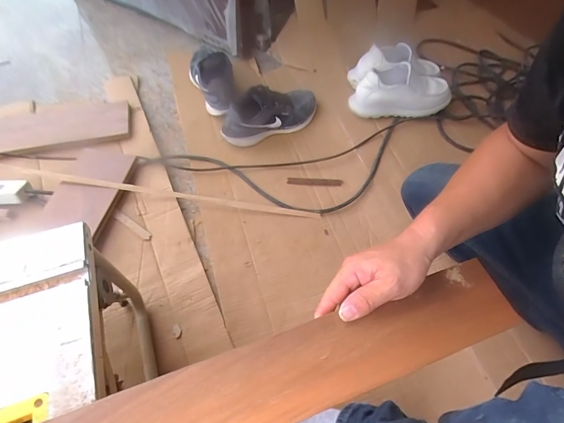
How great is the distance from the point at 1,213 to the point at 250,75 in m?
0.722

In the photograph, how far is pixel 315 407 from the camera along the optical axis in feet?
0.996

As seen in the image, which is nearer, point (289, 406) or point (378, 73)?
point (289, 406)

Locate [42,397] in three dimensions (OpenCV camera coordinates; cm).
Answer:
(-23.7, 18.4, 32.0)

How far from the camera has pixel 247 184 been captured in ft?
2.652

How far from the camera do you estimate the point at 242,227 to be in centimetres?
75.3

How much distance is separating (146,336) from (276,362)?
1.247 ft

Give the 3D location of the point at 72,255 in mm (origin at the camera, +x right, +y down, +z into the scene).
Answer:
(-259, 54, 398)

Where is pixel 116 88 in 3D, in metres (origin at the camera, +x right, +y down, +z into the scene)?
(-0.508, -0.378, 0.991)

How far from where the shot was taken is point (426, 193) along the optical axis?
25.46 inches

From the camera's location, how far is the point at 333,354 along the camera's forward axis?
329 mm

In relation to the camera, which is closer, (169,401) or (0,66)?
(169,401)

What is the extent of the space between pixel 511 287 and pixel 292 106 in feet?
2.139

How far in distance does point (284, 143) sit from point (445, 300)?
676 millimetres

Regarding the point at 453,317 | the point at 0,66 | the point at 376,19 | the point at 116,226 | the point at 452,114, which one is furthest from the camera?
the point at 376,19

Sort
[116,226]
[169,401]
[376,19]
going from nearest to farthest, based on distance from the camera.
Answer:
[169,401], [116,226], [376,19]

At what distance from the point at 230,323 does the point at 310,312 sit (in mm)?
161

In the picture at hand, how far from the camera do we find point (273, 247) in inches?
28.69

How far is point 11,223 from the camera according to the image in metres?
0.713

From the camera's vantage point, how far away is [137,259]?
0.693 meters

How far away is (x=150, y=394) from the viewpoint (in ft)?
0.996

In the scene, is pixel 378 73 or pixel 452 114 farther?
pixel 452 114

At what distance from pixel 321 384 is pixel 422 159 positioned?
68.9 cm
